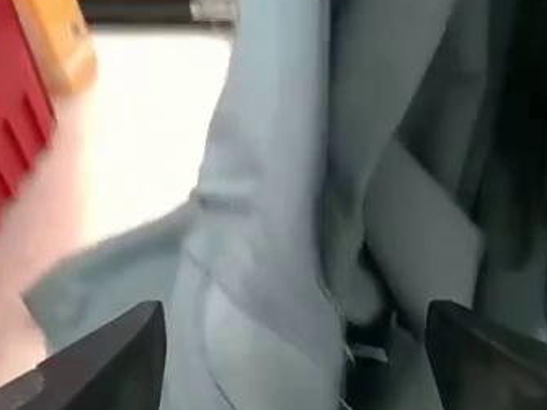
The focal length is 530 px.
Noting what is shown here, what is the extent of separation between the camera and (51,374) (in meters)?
0.071

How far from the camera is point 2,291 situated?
1.227 ft

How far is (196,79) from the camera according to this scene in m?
0.528

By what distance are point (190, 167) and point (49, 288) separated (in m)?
0.156

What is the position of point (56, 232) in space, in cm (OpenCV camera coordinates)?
(-17.2, 2.2, 40.9)

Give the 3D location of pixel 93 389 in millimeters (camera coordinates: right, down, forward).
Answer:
(-24, 24, 67)

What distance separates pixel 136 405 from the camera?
0.266ft

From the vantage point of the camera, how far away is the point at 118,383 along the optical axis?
0.074m

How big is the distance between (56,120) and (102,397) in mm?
466

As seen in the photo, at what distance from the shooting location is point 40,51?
0.476 metres

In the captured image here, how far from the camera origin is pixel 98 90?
526mm

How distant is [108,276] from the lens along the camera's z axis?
13.19 inches

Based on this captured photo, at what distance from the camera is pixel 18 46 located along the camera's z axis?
0.402m

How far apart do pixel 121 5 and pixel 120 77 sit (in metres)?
0.128

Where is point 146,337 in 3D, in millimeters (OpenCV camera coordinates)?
(-22, 23, 88)

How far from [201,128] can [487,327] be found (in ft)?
1.348
